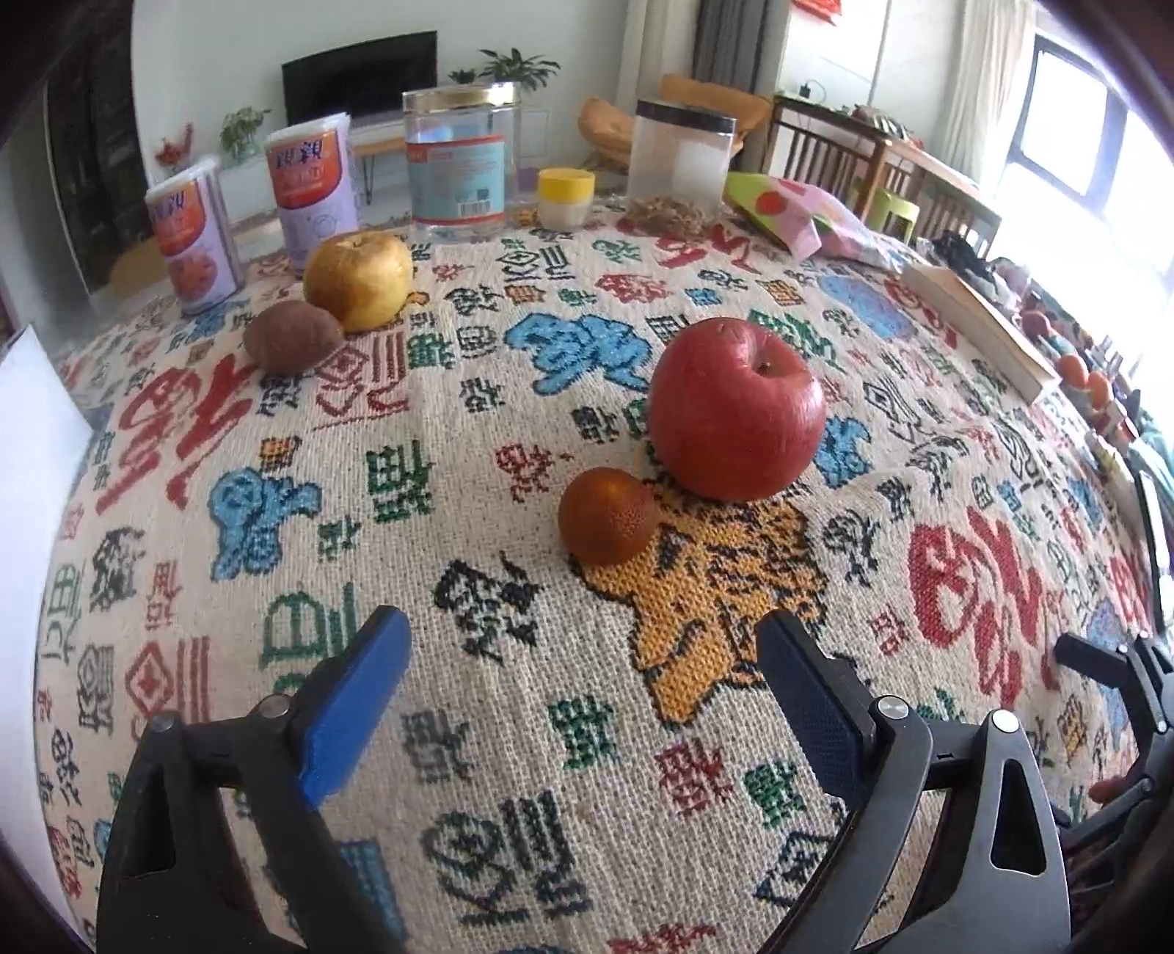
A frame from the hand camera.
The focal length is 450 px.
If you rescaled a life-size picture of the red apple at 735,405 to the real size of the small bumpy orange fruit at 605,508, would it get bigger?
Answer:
No.
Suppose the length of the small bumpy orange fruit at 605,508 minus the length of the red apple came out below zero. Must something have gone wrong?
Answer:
No.
